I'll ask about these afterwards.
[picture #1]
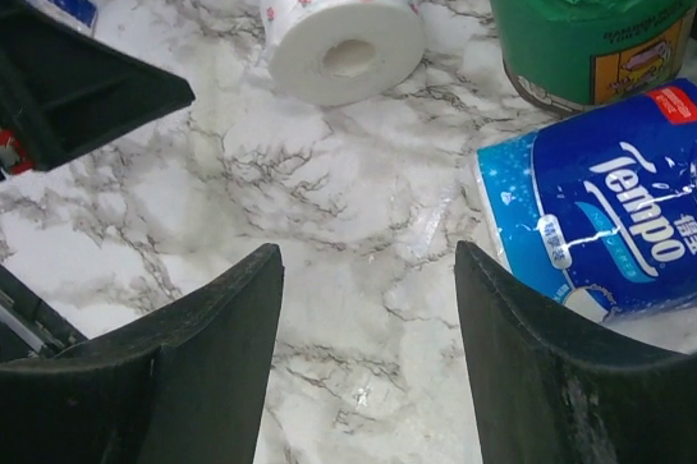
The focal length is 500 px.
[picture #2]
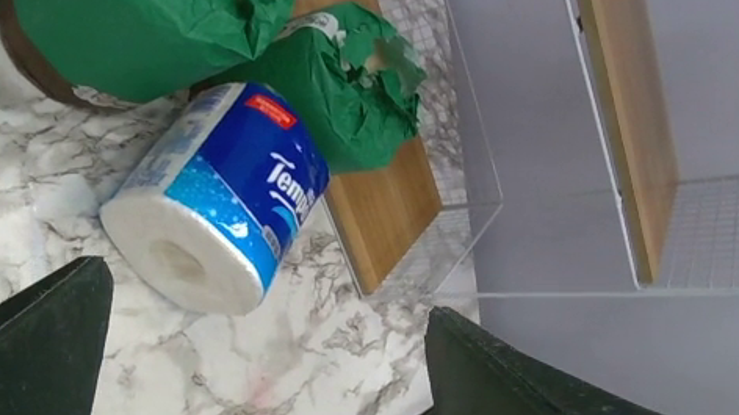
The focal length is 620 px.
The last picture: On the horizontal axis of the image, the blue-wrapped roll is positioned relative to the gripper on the left.
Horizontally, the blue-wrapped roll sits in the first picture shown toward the right.
